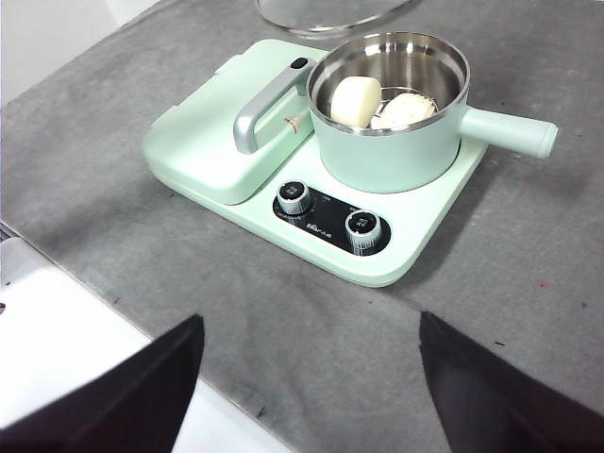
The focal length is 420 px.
Q: Estimate how much forward motion is left before the fingertips draw level with the ridged bun near 408,110.
A: The fingertips would draw level with the ridged bun near 408,110 after a forward move of 32.4 cm.
Q: Should the TCP slide left or right to align with the ridged bun near 408,110?
A: Horizontally, the ridged bun near 408,110 is offset from the gripper to the right.
Q: Sideways, where's the smooth bun near 354,101 compared to the fingertips?
A: The left-right offset of the smooth bun near 354,101 with respect to the end effector is 4.6 cm right.
Q: How deep is the smooth bun near 354,101 relative to the fingertips, in the gripper's pointing direction?
A: Moving straight along its axis, the tool tip reaches the level of the smooth bun near 354,101 after 35.0 cm.
